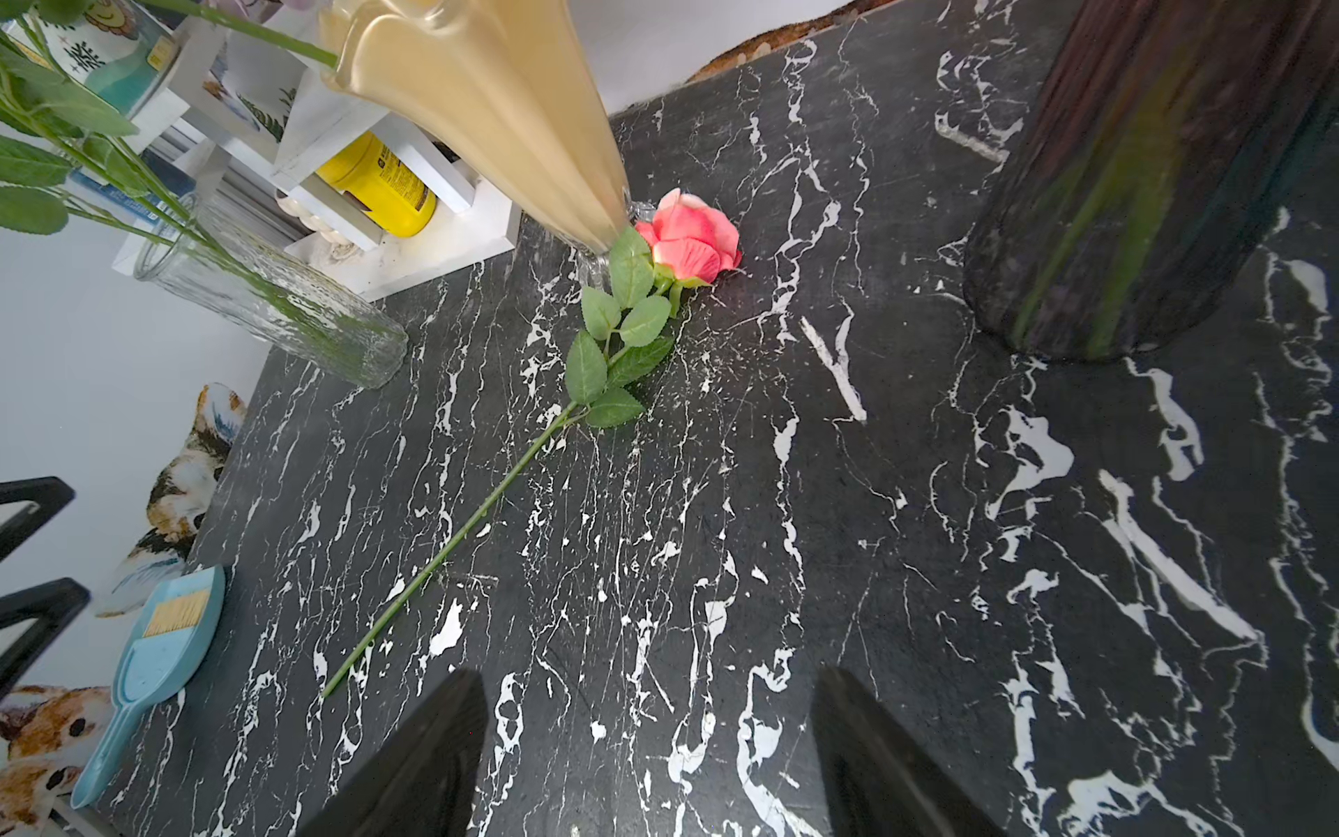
**Question:** Would the pink rose make it through a 5 centimetres-wide passage?
**Answer:** no

**Question:** I want to know how far the pink rose is from the camera. Round it. Spell it out.
**Answer:** thirty-three centimetres

**Question:** Tell me how far into the scene the leaf @ 588,373 sits, measured from the camera. Round it. Spell it out.
**Answer:** thirty-six centimetres

